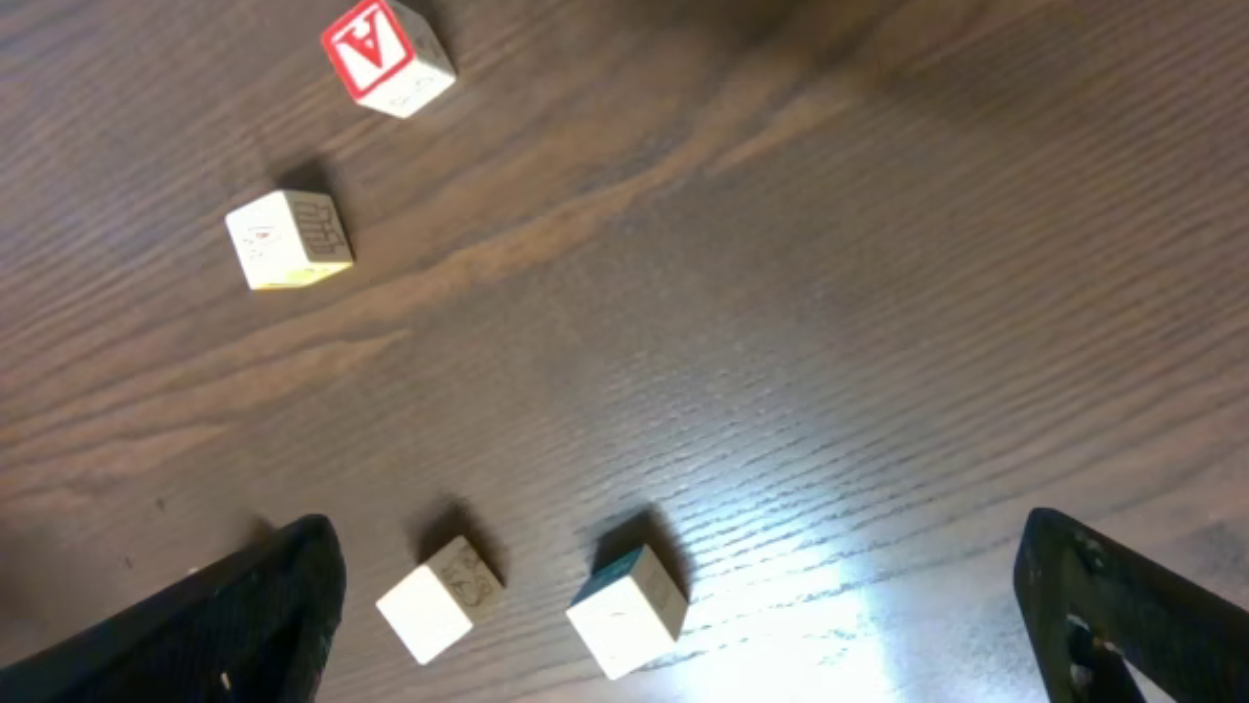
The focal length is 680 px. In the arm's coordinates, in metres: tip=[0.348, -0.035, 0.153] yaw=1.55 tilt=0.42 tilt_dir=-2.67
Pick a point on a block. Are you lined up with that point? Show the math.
Block: at (385, 51)
Where the gripper would land: (760, 391)
Offset right in the image ~ -0.132 m
Offset up in the image ~ 0.122 m
Image right, in the arm's axes = (cos(yaw), sin(yaw)) = (cos(1.55), sin(1.55)) = (0.021, 1.000)
Image up, in the arm's axes = (-sin(yaw), cos(yaw)) = (-1.000, 0.021)
Move = offset right * image right + offset up * image up = -0.132 * (0.021, 1.000) + 0.122 * (-1.000, 0.021) = (-0.125, -0.129) m
Goal = tip + move = (0.348, -0.035) + (-0.125, -0.129) = (0.223, -0.164) m
Distance to move = sqrt((-0.125)**2 + (-0.129)**2) = 0.180 m
Lined up (within 0.02 m)? 0.180 >= 0.02, so no
